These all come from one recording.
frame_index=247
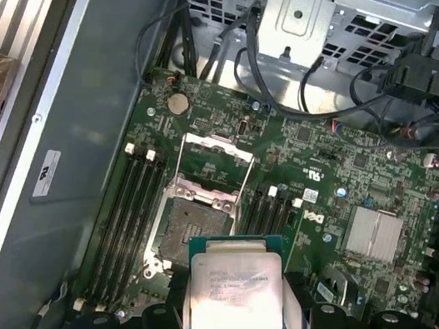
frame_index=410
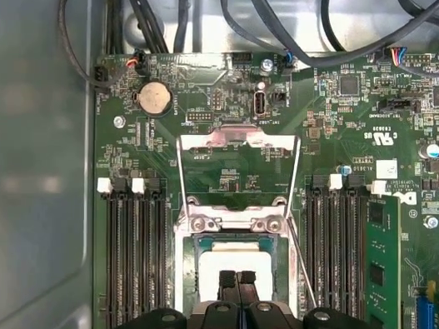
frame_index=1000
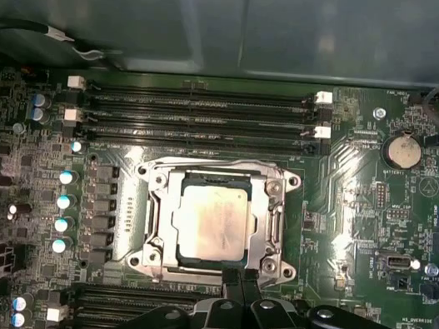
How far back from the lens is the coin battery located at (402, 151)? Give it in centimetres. From the look of it, the coin battery located at (402, 151) is 20 cm from the camera.
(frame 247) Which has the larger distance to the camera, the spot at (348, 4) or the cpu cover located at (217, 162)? In terms of distance to the camera, between the spot at (348, 4) and the cpu cover located at (217, 162) the larger belongs to the cpu cover located at (217, 162).
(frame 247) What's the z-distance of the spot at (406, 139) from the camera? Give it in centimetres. The distance between the lens and the spot at (406, 139) is 31 cm.
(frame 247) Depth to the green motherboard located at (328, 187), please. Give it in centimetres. The depth of the green motherboard located at (328, 187) is 31 cm.
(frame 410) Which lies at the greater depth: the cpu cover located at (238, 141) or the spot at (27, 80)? Of the pair the cpu cover located at (238, 141) and the spot at (27, 80), the one farther out is the cpu cover located at (238, 141).
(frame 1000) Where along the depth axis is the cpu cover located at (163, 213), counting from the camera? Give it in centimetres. The cpu cover located at (163, 213) is at a depth of 20 cm.
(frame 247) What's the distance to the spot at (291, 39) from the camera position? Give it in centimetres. From the look of it, the spot at (291, 39) is 24 cm from the camera.
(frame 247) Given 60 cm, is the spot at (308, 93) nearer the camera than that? yes
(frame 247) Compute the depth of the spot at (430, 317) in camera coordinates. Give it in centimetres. In camera coordinates, the spot at (430, 317) has a depth of 29 cm.
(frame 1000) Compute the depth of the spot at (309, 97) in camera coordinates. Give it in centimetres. The distance from the camera to the spot at (309, 97) is 20 cm.
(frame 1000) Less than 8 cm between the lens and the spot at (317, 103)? no
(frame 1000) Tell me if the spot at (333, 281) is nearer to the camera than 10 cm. no
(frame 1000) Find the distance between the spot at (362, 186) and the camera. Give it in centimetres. The z-distance from the camera to the spot at (362, 186) is 20 cm.
